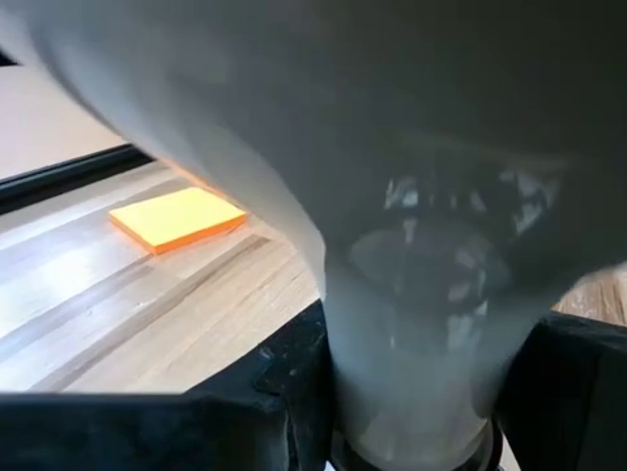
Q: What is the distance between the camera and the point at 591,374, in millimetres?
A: Around 57 mm.
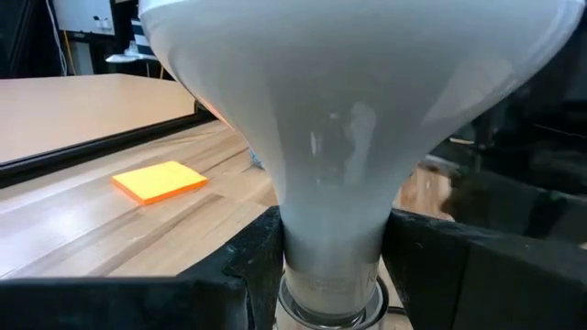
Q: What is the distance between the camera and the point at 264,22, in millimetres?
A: Around 51 mm.
